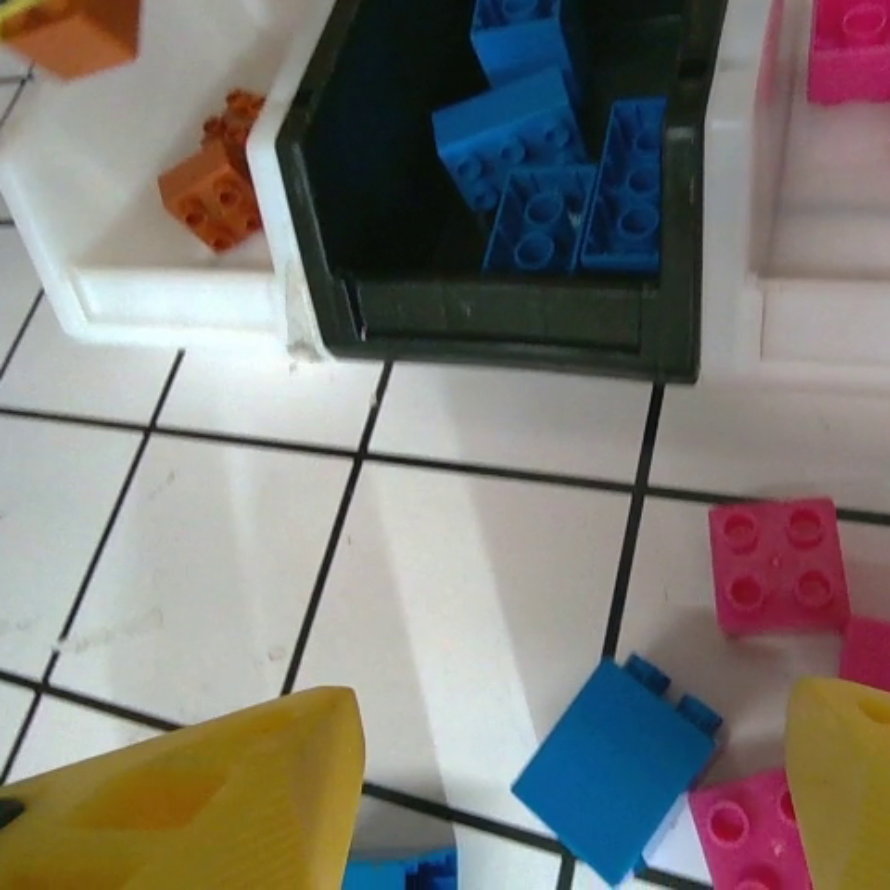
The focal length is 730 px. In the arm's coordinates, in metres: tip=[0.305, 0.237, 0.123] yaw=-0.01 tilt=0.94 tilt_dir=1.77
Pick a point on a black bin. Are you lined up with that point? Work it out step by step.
Black bin: at (499, 317)
Where the gripper would land, going straight down: (673, 754)
Offset right in the picture: about -0.037 m
Offset up in the picture: about 0.118 m
Picture right, in the arm's axes = (cos(yaw), sin(yaw)) = (cos(-0.01), sin(-0.01)) = (1.000, -0.010)
Picture up, in the arm's axes = (-sin(yaw), cos(yaw)) = (0.010, 1.000)
Move = offset right * picture right + offset up * picture up = -0.037 * (1.000, -0.010) + 0.118 * (0.010, 1.000) = (-0.036, 0.118) m
Target = tip + move = (0.305, 0.237) + (-0.036, 0.118) = (0.269, 0.355) m
Length of the move = sqrt((-0.036)^2 + 0.118^2) = 0.123 m
Lined up (within 0.02 m)? 0.123 >= 0.02, so no
